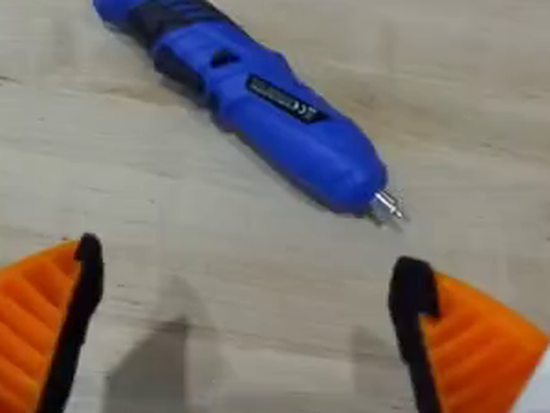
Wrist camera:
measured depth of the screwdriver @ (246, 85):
37.5 centimeters
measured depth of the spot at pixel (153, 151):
39.9 centimeters
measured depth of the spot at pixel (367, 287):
39.1 centimeters
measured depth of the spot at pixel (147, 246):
38.0 centimeters
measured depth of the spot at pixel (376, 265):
39.6 centimeters
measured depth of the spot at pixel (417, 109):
43.3 centimeters
